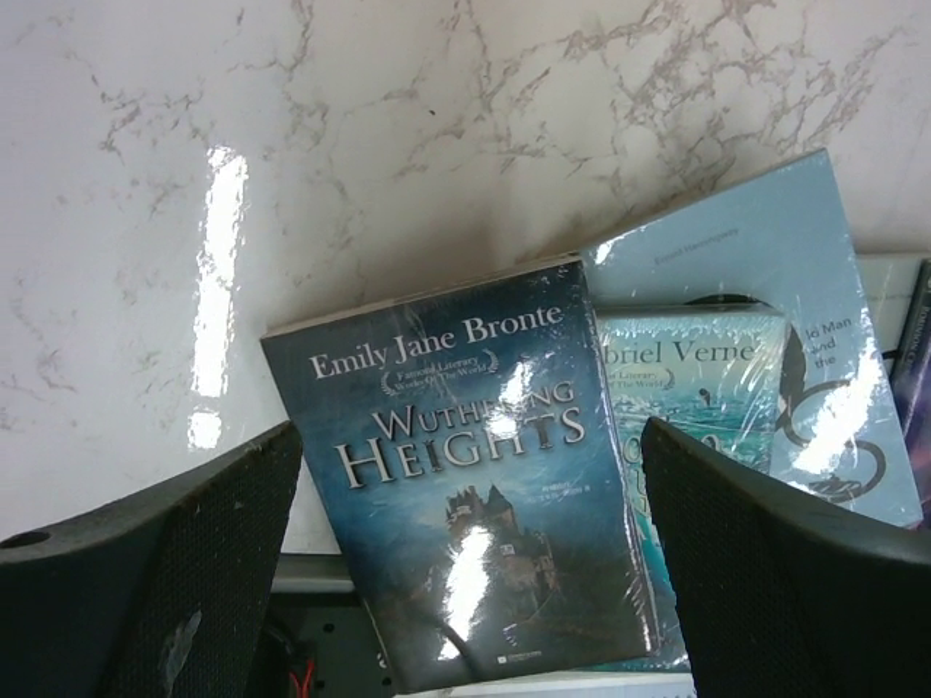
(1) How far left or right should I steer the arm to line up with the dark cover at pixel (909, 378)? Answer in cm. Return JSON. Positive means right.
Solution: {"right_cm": 26.5}
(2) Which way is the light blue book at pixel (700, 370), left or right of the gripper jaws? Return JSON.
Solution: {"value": "right"}
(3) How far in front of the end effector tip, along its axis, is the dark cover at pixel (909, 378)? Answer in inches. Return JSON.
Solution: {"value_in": 4.8}
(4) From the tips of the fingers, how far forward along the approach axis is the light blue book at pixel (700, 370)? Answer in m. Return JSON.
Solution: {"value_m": 0.086}
